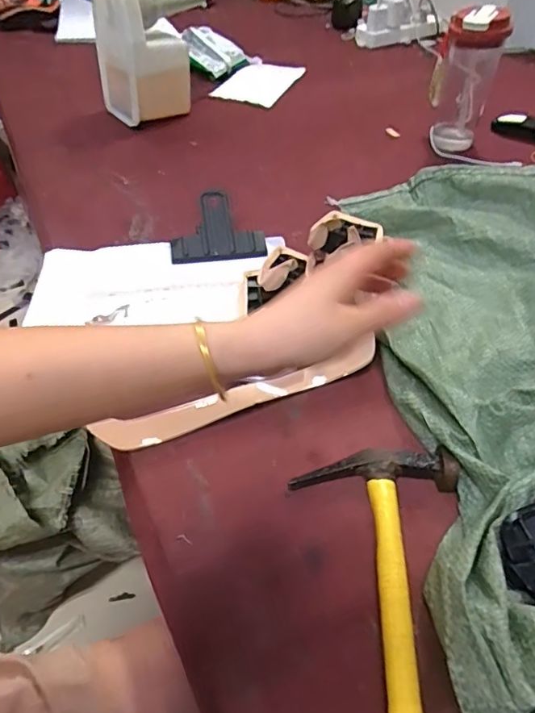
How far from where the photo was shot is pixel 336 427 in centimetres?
45.5

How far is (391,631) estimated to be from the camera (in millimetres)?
328

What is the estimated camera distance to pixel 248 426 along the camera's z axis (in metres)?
0.46

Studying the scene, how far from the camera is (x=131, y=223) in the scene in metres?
0.69

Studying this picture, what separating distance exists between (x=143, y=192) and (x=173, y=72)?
0.23 m

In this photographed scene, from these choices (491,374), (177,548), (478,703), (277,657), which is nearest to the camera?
(478,703)

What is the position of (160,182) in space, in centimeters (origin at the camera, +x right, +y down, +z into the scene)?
(-16.0, -25.8, 75.7)

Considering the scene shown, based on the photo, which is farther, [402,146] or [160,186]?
[402,146]

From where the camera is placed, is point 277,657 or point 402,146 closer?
point 277,657

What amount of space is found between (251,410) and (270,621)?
185 mm

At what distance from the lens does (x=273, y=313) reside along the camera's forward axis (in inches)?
12.63

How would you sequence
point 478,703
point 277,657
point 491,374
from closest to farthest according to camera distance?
point 478,703, point 277,657, point 491,374

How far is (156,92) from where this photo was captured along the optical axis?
2.705ft

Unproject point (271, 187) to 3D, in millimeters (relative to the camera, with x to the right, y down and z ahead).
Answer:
(6, -255, 769)

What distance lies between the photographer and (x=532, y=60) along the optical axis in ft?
3.69

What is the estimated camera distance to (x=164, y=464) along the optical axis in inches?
17.21

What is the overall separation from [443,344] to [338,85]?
2.554 feet

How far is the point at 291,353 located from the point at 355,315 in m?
0.05

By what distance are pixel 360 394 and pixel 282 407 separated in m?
0.08

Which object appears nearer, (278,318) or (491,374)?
(278,318)

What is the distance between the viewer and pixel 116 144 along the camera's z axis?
88.0 cm

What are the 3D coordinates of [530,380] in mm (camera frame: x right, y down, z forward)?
(236, 22, 451)

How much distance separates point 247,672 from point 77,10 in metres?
1.34
